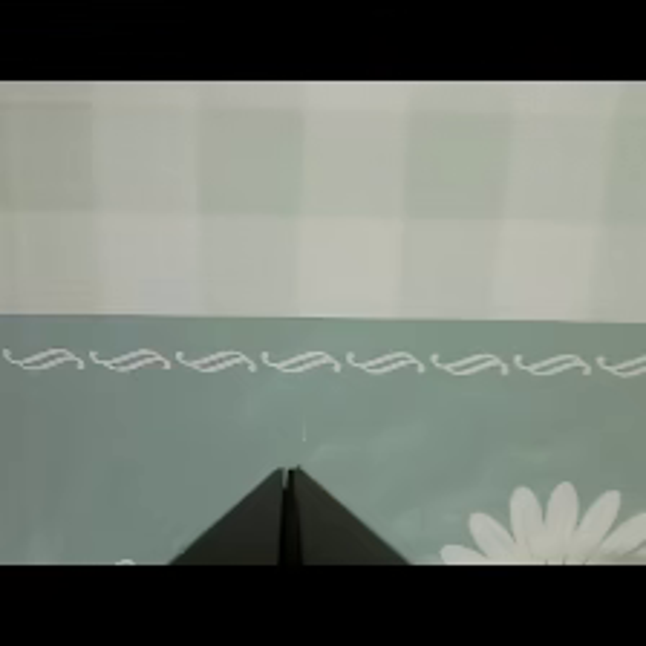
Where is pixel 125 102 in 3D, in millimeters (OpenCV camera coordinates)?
(-60, -99, 256)

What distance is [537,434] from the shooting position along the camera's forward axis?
298 mm

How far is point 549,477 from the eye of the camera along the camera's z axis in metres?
0.304

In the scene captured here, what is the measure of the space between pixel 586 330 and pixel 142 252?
19.2cm

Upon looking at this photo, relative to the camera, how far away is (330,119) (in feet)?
0.853

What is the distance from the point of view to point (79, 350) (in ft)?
0.930

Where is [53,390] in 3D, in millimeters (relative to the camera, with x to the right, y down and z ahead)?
(-99, 14, 289)

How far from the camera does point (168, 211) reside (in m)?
0.268

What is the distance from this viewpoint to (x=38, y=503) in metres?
0.303

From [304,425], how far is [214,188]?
10.9cm

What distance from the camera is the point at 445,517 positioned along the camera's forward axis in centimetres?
30.9

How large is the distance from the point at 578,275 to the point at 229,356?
0.497 feet

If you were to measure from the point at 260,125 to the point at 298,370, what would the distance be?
102mm

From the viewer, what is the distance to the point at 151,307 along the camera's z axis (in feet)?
0.916

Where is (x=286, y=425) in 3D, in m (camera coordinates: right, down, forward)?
(0.003, 0.030, 0.296)

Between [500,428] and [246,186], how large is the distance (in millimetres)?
154

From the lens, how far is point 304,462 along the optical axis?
0.986ft
